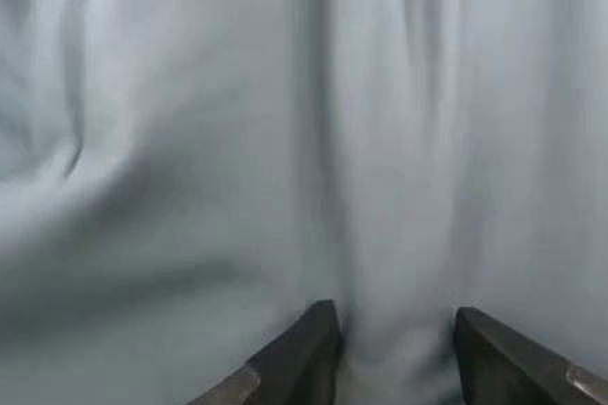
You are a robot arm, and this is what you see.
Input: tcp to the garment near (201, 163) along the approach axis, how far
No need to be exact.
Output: The garment near (201, 163) is 2 cm ahead.
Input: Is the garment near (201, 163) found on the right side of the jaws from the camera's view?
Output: no
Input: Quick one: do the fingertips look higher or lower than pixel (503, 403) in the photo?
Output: In the photo, the fingertips appear higher than pixel (503, 403).
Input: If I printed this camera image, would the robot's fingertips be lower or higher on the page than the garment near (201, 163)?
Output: In the camera image, the robot's fingertips appear lower than the garment near (201, 163).
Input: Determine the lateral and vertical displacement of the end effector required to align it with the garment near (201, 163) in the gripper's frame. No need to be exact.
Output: Shift 5 cm to the left and 4 cm up.
